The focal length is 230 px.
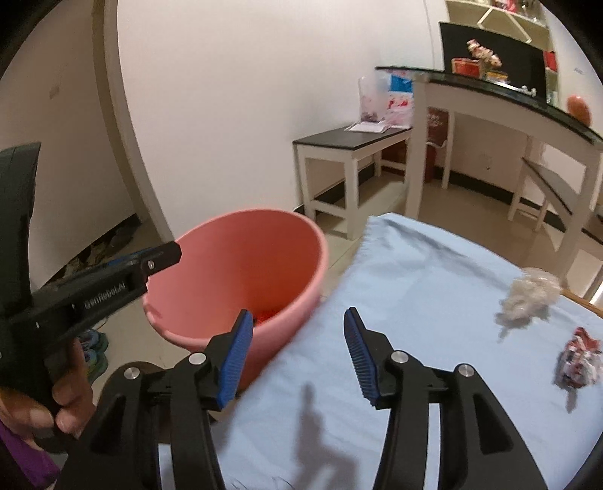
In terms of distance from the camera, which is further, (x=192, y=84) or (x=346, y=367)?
(x=192, y=84)

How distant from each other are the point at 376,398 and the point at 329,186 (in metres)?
1.331

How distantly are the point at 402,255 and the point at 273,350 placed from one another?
0.178 meters

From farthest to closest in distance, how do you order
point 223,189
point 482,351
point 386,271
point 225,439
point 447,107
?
point 223,189 → point 447,107 → point 386,271 → point 482,351 → point 225,439

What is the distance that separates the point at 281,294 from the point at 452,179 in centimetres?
177.1

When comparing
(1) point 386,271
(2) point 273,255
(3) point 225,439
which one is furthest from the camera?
(2) point 273,255

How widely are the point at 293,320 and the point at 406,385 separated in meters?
0.138

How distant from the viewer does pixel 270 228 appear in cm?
32.9

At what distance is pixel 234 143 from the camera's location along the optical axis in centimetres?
75.5

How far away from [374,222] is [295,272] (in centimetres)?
13.0

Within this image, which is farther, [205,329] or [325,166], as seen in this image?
[325,166]

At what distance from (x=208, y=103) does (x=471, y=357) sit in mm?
881

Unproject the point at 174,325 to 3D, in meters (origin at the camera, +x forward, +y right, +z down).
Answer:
(0.250, -0.156, 0.086)

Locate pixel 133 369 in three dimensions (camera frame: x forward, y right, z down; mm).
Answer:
(62, -62, 42)

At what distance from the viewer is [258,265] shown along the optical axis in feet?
1.196

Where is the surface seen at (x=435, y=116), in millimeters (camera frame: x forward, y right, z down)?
(1189, 936, -967)

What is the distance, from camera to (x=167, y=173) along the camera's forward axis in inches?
24.14

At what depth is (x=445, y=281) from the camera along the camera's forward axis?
8.85 inches

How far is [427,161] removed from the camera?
1440mm

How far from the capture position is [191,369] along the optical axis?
0.223 ft

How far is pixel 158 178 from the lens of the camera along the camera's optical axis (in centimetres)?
59.4

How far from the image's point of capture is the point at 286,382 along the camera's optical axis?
0.539 ft

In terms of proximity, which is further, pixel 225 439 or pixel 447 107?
pixel 447 107
